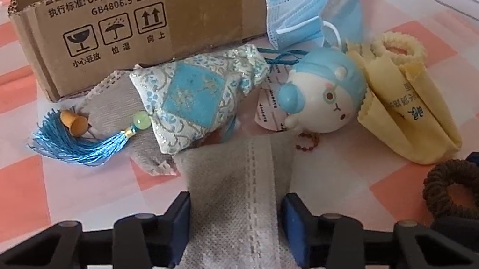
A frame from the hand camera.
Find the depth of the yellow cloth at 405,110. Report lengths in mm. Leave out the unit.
190
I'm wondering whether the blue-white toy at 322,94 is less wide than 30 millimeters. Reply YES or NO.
NO
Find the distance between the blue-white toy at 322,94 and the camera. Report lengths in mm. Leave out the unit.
179
